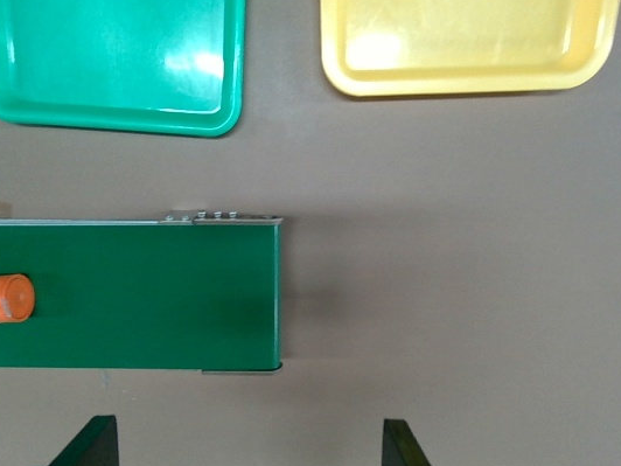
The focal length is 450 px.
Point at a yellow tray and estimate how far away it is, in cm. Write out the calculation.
Pixel: (468, 36)
Edges: (321, 40), (613, 40)
Size in the image = 613 - 321 = 292 px
Real size ~ 26.5 cm
Distance = focal length * real size / size in the image = 450 * 26.5 / 292 = 40.8 cm
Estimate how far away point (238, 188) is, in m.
0.477
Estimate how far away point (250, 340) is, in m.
0.452
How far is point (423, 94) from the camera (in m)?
0.431
